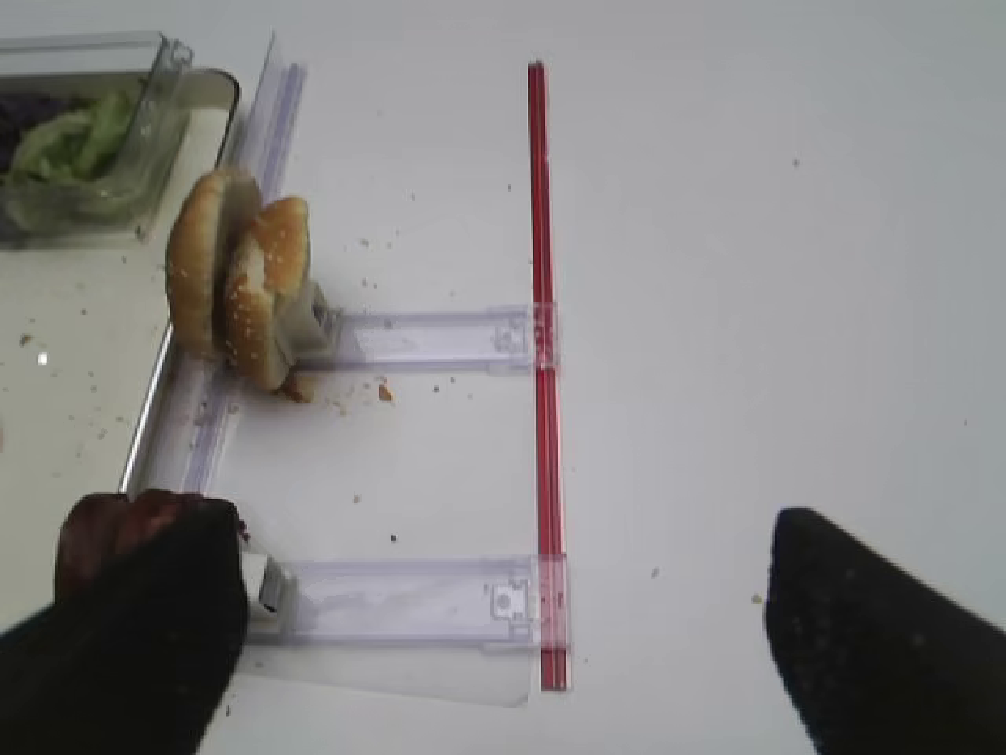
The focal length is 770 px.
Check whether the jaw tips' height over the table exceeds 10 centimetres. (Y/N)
Y
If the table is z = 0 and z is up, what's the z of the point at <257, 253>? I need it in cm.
It's 8.2 centimetres up.
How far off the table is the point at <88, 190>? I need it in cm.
It's 2.7 centimetres up.
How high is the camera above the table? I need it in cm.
It's 32.8 centimetres up.
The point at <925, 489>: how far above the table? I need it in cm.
Its height is 0.0 centimetres.
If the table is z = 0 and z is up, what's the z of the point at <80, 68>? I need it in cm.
It's 2.8 centimetres up.
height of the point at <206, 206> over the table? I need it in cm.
Its height is 10.1 centimetres.
